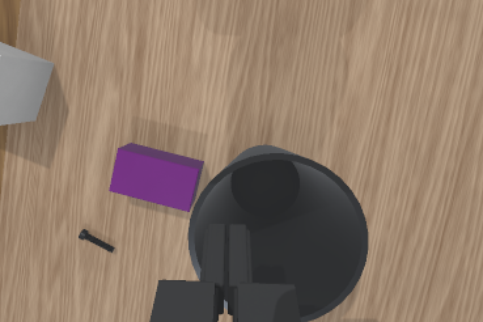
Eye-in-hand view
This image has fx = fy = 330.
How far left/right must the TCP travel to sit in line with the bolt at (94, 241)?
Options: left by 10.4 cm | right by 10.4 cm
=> left by 10.4 cm
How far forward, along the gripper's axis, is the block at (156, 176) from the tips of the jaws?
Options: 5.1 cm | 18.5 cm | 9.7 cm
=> 9.7 cm
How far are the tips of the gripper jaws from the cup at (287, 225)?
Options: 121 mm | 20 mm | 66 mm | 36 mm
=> 121 mm
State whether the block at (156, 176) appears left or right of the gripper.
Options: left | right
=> left
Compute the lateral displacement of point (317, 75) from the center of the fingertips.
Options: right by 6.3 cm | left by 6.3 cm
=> right by 6.3 cm
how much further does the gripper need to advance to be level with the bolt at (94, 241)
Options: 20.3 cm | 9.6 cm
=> 9.6 cm
